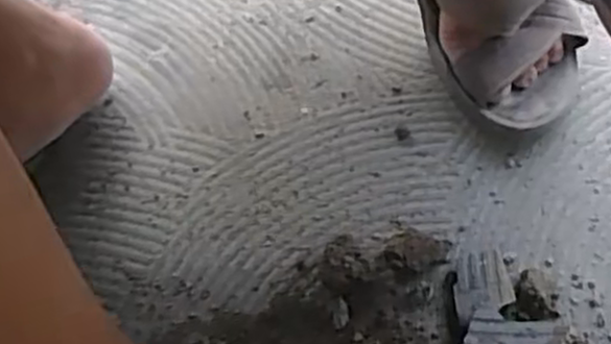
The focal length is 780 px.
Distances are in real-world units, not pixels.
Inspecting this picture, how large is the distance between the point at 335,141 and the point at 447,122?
0.291 ft

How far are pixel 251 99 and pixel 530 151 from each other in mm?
224

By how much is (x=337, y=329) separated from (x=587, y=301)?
0.586 feet

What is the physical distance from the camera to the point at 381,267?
551mm

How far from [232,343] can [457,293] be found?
16.2cm

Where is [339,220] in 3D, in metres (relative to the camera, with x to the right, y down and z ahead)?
(0.026, 0.037, 0.583)

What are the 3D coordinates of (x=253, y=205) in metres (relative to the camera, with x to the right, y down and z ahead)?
(-0.037, 0.026, 0.599)

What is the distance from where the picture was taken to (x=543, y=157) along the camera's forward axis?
1.905 ft

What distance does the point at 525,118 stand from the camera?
1.883ft

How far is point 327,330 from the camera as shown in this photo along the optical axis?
54.3 centimetres

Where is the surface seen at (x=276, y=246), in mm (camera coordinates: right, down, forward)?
(-20, 55, 581)

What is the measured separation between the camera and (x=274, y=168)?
2.004 ft

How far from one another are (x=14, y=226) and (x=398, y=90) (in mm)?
345

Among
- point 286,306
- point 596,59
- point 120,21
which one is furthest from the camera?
point 120,21

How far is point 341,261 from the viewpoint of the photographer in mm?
543

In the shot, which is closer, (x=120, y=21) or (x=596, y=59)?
(x=596, y=59)

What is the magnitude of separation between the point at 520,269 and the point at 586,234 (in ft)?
0.186

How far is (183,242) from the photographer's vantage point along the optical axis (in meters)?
0.595

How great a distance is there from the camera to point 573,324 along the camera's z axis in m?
0.518

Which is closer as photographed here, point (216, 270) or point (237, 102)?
point (216, 270)

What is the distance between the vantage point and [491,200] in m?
0.573

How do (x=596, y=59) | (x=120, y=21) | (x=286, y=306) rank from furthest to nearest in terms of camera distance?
1. (x=120, y=21)
2. (x=596, y=59)
3. (x=286, y=306)

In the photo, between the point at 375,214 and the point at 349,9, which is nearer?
the point at 375,214
